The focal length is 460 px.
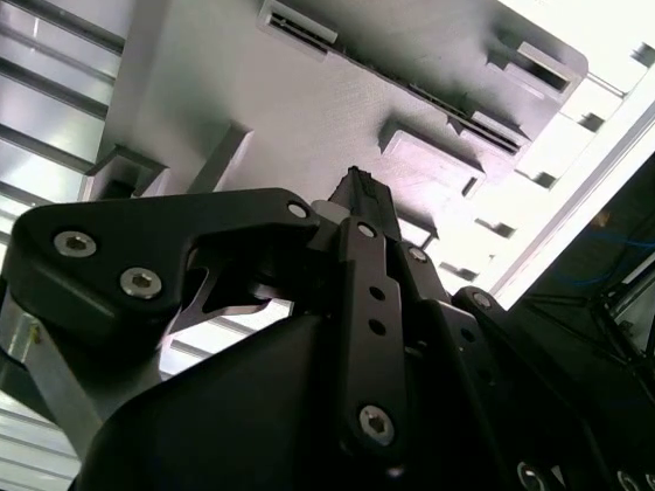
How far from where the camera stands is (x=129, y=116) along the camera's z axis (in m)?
0.25

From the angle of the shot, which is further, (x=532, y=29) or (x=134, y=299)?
(x=532, y=29)

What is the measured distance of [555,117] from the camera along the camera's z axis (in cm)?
24.8

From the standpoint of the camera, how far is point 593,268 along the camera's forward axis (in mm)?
1198

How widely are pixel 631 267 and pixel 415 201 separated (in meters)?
1.15

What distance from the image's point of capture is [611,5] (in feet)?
0.71

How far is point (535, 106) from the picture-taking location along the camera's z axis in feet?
0.79

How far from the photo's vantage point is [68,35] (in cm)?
23.5

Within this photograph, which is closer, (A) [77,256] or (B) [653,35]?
(A) [77,256]

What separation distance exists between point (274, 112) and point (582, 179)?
18.2cm

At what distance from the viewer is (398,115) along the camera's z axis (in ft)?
0.81

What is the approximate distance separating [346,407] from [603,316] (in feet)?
4.36

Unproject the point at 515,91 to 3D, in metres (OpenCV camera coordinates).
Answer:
(0.098, -0.080, 0.236)

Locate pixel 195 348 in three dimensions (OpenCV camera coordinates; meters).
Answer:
(-0.102, 0.080, 0.362)

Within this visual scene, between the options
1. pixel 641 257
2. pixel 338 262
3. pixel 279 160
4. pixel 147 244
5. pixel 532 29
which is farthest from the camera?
pixel 641 257

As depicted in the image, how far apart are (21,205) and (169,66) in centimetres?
14.5

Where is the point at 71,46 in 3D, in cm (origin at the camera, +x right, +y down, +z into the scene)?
(-13.5, -10.5, 23.8)

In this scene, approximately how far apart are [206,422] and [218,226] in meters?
0.04

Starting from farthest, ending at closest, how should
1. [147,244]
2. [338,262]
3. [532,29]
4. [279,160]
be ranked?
[279,160] → [532,29] → [338,262] → [147,244]

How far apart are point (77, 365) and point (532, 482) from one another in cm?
7.0

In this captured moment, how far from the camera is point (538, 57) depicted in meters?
0.20

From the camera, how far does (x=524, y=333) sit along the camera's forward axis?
11.9 cm

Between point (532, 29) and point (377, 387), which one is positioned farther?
point (532, 29)
